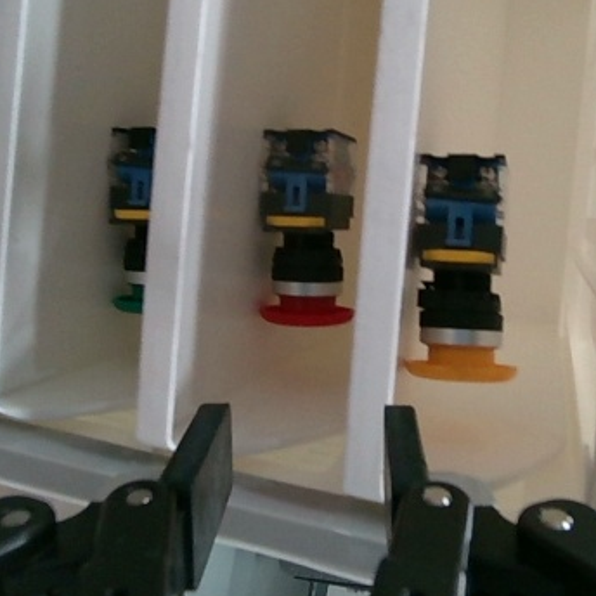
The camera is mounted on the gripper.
Operator: The arm nudges the green-capped button seen at (130, 222) directly toward the red-capped button seen at (307, 243). In which image direction does the green-capped button seen at (130, 222) move, right or left?
Robot: Right.
Operator: Always grabbing the rightmost remaining item in view, which of the red-capped button seen at (307, 243) or the green-capped button seen at (130, 222) gets picked second?
Robot: The green-capped button.
